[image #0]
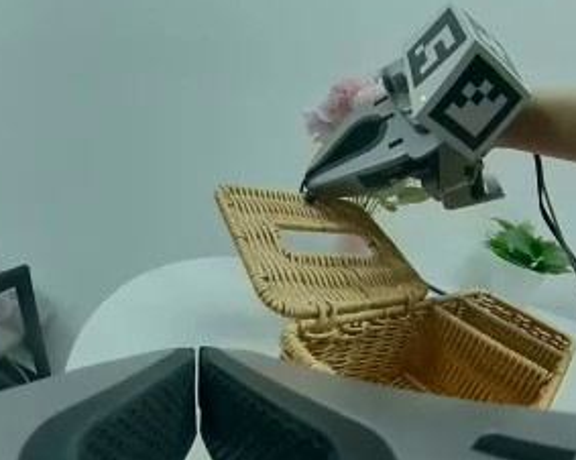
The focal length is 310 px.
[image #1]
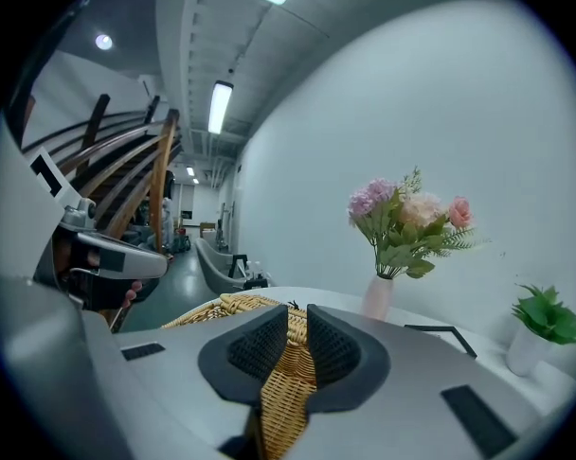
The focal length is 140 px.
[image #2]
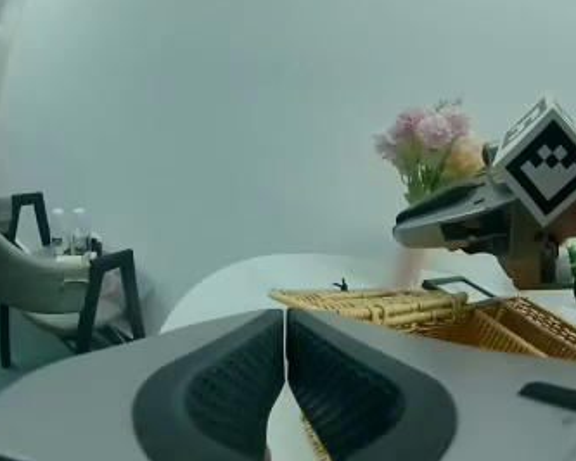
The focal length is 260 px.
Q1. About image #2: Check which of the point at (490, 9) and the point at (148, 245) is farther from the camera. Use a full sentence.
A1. From the camera's viewpoint, the farther of the point at (490, 9) and the point at (148, 245) is the point at (148, 245).

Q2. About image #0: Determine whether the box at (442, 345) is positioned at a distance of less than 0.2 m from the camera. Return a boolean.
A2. false

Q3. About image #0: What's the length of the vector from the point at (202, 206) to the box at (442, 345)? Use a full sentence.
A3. The estimated distance from the box at (442, 345) to the point at (202, 206) is 0.543 m.

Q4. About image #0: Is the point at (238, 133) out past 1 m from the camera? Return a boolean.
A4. false

